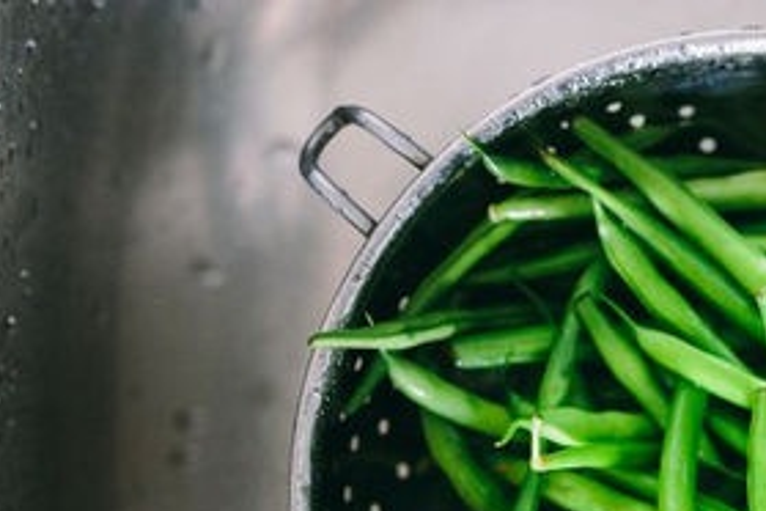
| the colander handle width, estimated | 2.6 cm |
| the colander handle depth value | 66.2 cm |
